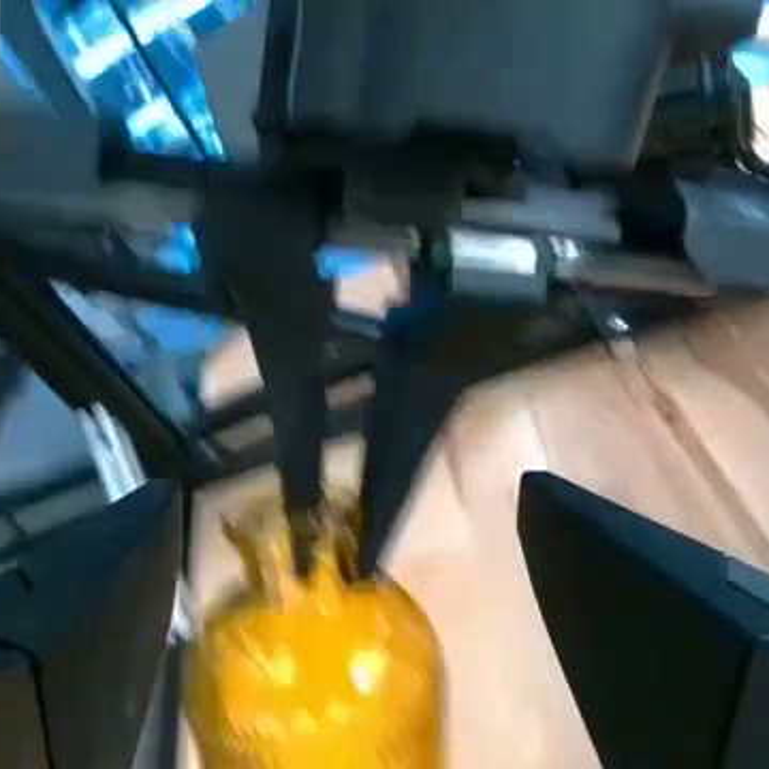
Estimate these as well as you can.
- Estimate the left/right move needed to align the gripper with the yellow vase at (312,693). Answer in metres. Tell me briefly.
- 0.005 meters to the left, more or less.
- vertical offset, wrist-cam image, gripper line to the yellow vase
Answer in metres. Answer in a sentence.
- Nudge it 0.058 meters down.
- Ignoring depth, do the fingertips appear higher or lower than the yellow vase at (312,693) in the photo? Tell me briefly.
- In the photo, the fingertips appear higher than the yellow vase at (312,693).
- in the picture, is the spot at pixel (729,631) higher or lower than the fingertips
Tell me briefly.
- In the picture, the spot at pixel (729,631) appears lower than the fingertips.
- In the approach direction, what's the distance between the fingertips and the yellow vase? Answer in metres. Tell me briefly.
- Something like 0.020 meters.
